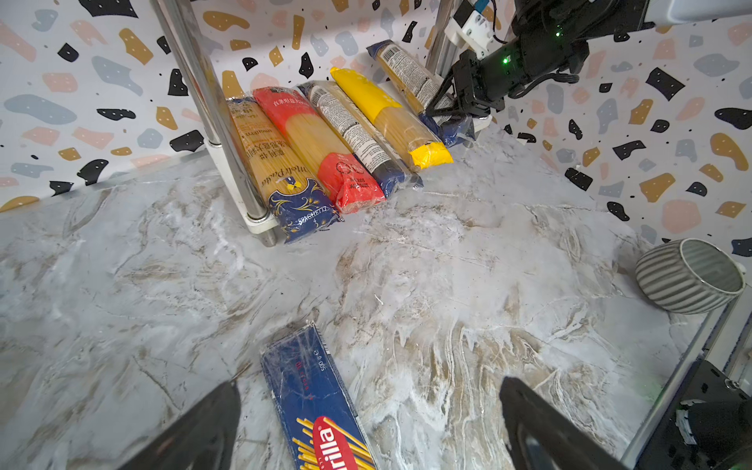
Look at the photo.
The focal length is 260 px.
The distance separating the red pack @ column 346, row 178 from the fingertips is 28.0 cm.
